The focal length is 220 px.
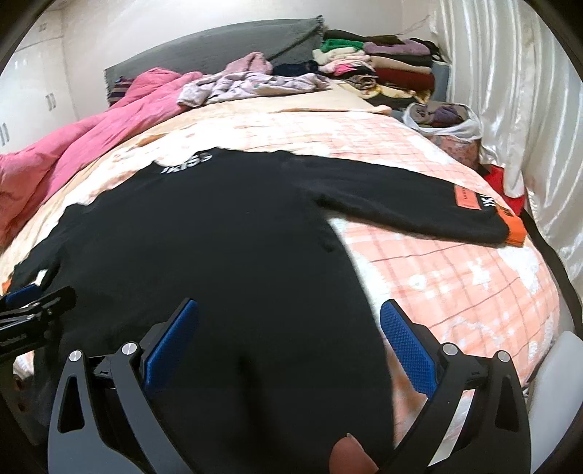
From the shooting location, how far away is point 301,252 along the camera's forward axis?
20.2 centimetres

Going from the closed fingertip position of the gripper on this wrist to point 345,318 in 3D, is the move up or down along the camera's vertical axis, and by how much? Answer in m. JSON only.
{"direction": "down", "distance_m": 0.021}

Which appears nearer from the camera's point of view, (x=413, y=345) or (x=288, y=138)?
(x=413, y=345)

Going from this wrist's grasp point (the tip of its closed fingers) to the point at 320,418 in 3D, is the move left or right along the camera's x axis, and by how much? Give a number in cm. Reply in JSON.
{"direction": "right", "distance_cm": 1.9}

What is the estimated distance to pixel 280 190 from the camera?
10.49 inches

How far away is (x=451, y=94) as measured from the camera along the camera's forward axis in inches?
43.33

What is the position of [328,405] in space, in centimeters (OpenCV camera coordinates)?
(2.5, 10.8, 11.5)

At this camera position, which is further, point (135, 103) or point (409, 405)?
point (135, 103)

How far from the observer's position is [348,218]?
9.25 inches

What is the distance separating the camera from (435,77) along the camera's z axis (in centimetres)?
109.9

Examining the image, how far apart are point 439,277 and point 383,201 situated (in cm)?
11.0

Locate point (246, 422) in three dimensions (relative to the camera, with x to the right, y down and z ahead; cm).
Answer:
(-2.9, 12.0, 10.8)

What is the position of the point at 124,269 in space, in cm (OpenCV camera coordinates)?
(-18.3, 3.4, 19.6)

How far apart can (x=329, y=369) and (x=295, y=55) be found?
2.135 m

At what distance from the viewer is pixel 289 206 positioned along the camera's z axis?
244 millimetres

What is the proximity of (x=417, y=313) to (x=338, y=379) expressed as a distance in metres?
0.086

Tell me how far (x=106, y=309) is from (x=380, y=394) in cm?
25.2

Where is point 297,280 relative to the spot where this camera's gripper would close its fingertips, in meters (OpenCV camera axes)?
(0.005, -0.003, 0.052)

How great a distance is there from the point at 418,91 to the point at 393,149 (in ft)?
4.915

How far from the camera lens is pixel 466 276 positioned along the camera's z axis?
17.8 centimetres

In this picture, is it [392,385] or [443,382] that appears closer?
[443,382]

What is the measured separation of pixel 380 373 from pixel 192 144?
0.534m

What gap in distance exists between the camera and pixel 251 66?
1.289 metres

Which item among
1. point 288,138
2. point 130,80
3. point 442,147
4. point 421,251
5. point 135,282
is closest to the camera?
point 135,282

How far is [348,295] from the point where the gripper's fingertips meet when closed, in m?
0.056

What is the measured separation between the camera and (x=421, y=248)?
20.8 centimetres

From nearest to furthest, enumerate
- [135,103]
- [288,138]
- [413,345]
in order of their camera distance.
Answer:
[413,345], [288,138], [135,103]
